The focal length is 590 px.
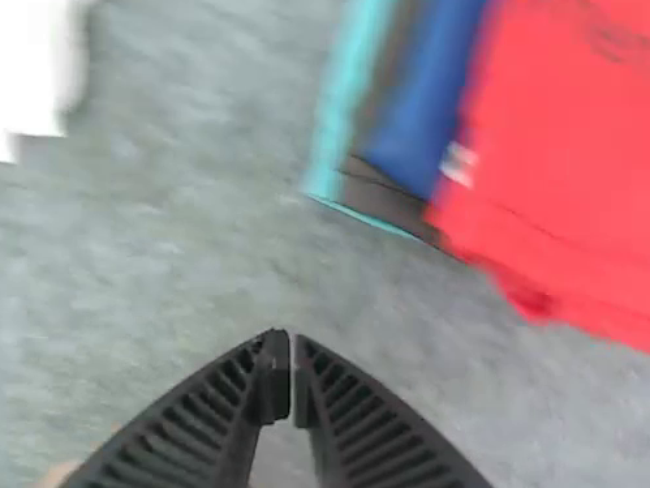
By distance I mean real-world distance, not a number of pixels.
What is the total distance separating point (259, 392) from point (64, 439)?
0.166 m

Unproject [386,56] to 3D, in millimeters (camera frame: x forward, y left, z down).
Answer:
(209, -22, -66)

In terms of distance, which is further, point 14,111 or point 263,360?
point 14,111

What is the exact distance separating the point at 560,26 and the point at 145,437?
170mm

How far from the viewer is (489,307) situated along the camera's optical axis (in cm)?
26.5

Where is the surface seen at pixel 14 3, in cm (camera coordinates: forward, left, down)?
(22.7, 11.8, -9.2)

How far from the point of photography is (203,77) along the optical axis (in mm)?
239

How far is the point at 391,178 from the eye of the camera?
0.205m

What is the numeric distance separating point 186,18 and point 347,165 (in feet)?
0.299

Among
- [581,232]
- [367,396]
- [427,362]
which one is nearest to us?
[367,396]

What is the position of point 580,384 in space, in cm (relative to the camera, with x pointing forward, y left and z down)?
(27.5, -12.0, 6.6)

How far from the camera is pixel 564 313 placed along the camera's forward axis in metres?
0.187

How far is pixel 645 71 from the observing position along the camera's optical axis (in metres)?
0.189

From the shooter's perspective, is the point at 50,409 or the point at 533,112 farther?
the point at 50,409

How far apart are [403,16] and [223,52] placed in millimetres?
75

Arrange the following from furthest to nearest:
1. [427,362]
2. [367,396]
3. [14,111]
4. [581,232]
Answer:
[427,362], [14,111], [581,232], [367,396]

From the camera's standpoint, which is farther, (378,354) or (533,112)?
(378,354)

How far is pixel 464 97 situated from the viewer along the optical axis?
7.85 inches

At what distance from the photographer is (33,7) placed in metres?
0.228

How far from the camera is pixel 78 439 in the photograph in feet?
0.809

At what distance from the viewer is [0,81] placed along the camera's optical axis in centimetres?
23.0

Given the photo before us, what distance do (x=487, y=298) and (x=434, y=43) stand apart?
11.8 centimetres

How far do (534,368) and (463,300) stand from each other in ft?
0.158
